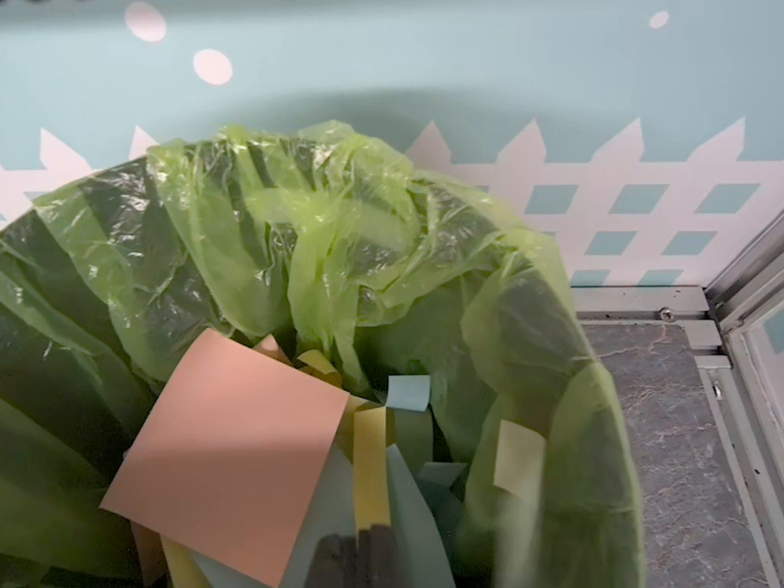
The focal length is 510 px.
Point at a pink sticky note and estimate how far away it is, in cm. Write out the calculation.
Pixel: (222, 468)
Opposite edges: (149, 414), (313, 491)
Size in pixels = √((313 - 149)² + (491 - 414)²) = 181 px
Physical size ≈ 7.7 cm
Distance = focal length × physical size / size in pixels = 510 × 7.7 / 181 = 21.7 cm
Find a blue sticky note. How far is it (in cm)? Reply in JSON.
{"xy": [407, 399], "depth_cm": 22.6}
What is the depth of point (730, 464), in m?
0.363
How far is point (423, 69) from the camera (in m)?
0.273
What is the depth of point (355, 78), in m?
0.280
